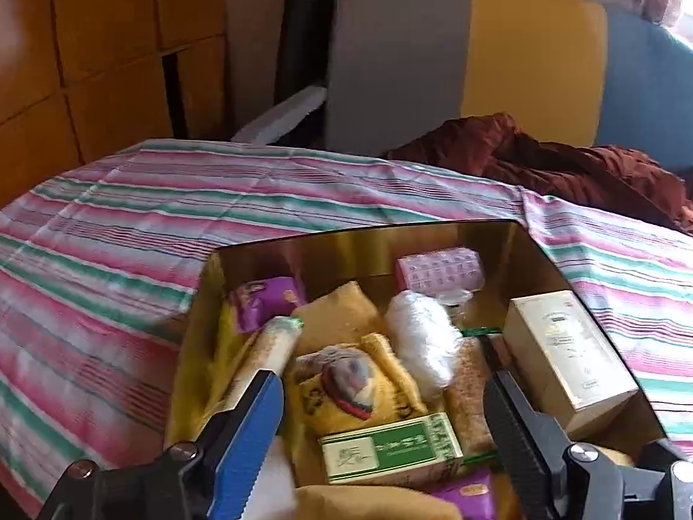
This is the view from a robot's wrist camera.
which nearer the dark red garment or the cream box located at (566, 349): The cream box.
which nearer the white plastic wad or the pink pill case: The white plastic wad.
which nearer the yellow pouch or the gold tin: The yellow pouch.
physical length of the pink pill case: 7.1 centimetres.
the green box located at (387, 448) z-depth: 18.1 centimetres.
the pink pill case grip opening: 3.5 centimetres.
